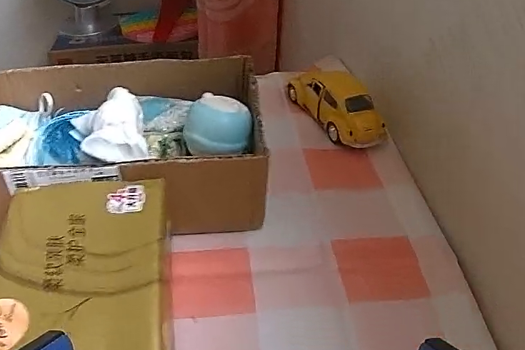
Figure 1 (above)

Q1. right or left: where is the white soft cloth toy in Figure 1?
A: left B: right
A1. A

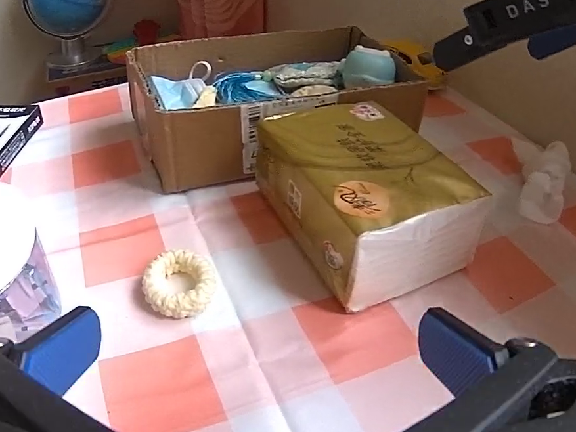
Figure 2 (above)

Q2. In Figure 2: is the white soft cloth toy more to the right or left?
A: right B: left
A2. A

